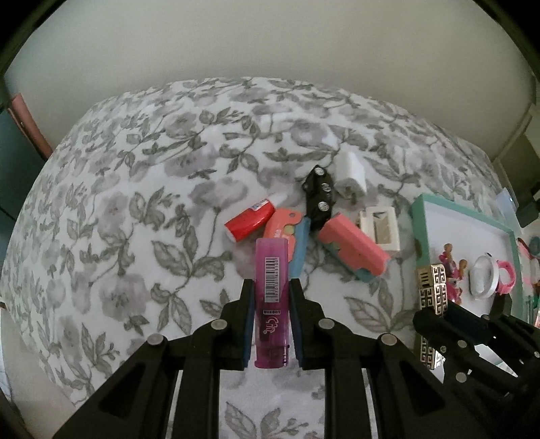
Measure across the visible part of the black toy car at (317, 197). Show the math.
Physical size ~ 3.1 cm
Endpoints: (305, 200), (334, 195)
Apparent size = sqrt((334 - 305)**2 + (200 - 195)**2) = 29 px
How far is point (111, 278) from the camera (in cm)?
18.8
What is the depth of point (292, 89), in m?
0.34
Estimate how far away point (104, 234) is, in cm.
21.2
